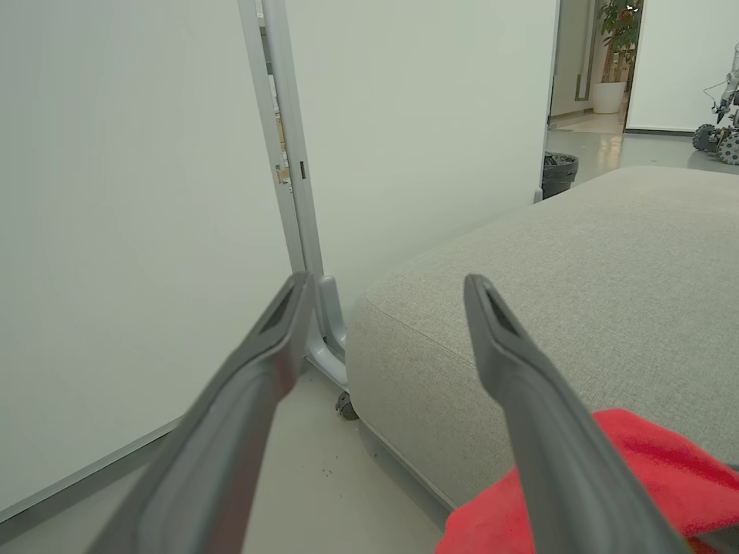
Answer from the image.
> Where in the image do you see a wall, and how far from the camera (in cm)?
(77, 231), 54.8 centimetres
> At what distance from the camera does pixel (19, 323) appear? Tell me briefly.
53.5 centimetres from the camera.
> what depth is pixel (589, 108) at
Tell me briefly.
About 422.6 centimetres.
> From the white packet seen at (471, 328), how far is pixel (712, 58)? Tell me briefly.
I don't see any white packet in this image.
